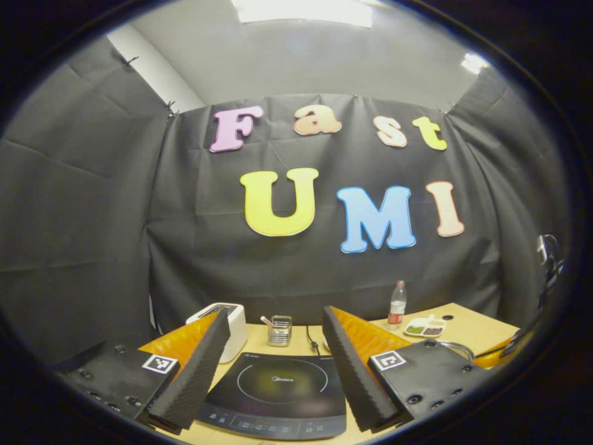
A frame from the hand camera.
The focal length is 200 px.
**Question:** Does the gap between the lens and pixel <207, 178> exceed 60 in?
**Answer:** no

**Question:** In this picture, how far from the camera is pixel <150, 266>? In inches, please.
**Answer:** 30.6 in

**Question:** Give me the range from the camera to pixel <254, 256>. In inches, please.
**Answer:** 32.5 in

**Question:** From the camera's point of view, is pixel <208, 88> more than 200 in away?
**Answer:** no

